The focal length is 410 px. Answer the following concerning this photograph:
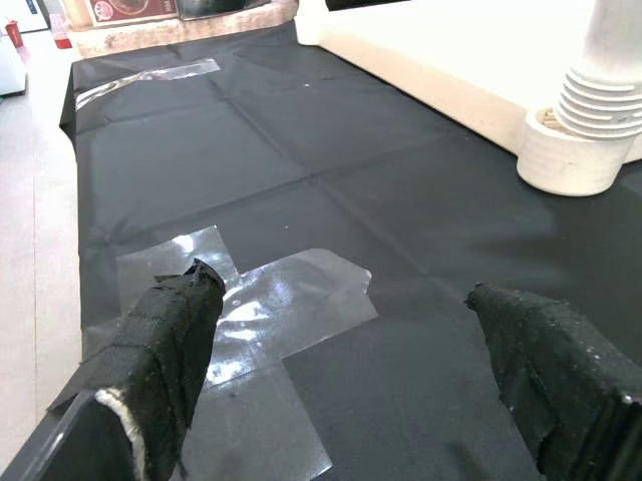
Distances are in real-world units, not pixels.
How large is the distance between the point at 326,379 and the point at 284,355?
21 millimetres

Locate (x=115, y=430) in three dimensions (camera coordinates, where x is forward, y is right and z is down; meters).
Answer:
(0.059, -0.030, 0.028)

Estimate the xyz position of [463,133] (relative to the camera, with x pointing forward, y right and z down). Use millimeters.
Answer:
(321, 111, -84)

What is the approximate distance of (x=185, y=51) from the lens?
598 mm

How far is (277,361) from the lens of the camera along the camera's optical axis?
0.169 meters

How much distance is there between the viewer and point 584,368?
0.214ft

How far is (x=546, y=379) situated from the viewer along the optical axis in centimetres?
7.3

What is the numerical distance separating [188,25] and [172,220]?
83.5cm

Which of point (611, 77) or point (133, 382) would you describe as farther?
point (611, 77)

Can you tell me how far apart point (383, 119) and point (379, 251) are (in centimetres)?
17.4

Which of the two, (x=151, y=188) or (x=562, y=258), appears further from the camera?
(x=151, y=188)

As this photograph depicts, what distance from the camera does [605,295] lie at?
187 millimetres

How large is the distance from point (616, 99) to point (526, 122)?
5.1 cm

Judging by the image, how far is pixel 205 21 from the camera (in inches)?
36.36

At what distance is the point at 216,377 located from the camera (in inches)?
6.46

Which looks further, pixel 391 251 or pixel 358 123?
pixel 358 123

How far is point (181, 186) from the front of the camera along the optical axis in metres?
0.284

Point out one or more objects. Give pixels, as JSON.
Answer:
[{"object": "clear plastic wrapper", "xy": [272, 302]}]
